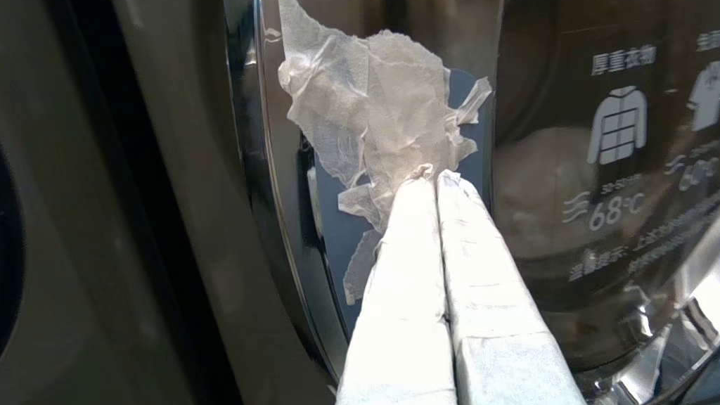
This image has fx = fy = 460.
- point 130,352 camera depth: 423 millimeters
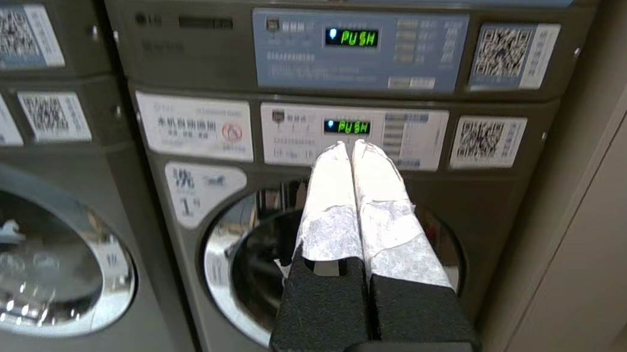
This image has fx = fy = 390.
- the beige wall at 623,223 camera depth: 650 millimeters
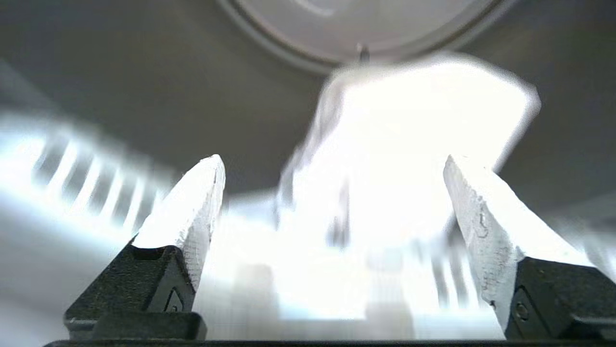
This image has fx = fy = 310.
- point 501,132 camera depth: 249 millimeters
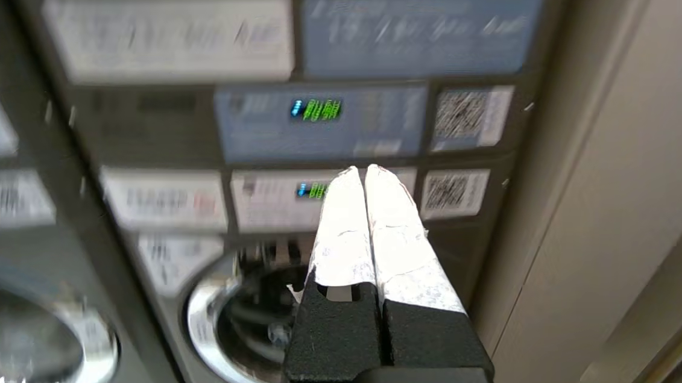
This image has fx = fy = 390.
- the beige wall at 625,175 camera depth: 619 millimeters
